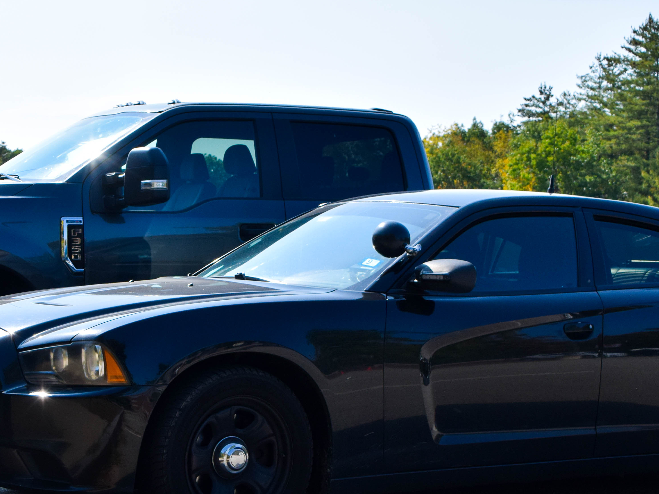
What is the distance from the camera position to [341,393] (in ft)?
15.6

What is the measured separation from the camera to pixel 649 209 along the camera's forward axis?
236 inches

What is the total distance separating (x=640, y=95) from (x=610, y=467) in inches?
2970

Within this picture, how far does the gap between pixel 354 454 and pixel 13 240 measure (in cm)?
275

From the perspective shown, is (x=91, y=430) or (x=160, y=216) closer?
(x=91, y=430)

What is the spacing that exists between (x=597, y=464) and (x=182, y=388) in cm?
223

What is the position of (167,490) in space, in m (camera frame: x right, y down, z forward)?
(-0.64, 0.95, 4.36)

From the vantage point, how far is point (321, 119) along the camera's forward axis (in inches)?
309

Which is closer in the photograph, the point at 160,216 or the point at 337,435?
the point at 337,435

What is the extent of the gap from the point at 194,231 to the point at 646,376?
2.99m

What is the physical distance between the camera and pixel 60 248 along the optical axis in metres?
6.65

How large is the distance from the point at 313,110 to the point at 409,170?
2.85 ft

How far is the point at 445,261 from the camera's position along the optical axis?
4921 mm

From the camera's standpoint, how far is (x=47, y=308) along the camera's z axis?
15.7 ft

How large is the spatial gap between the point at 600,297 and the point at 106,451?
2588mm

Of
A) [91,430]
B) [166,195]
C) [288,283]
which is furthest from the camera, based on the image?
[166,195]

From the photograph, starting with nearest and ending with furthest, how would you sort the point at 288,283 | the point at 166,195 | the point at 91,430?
the point at 91,430 → the point at 288,283 → the point at 166,195

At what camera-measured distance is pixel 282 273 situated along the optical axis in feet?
17.8

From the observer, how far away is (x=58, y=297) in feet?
16.6

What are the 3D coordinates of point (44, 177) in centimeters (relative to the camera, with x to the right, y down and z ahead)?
(-177, -43, 700)

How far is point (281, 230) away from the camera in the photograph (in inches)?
237

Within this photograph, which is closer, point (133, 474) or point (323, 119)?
point (133, 474)

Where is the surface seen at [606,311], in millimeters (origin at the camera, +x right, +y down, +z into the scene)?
(1381, 319, 5473)
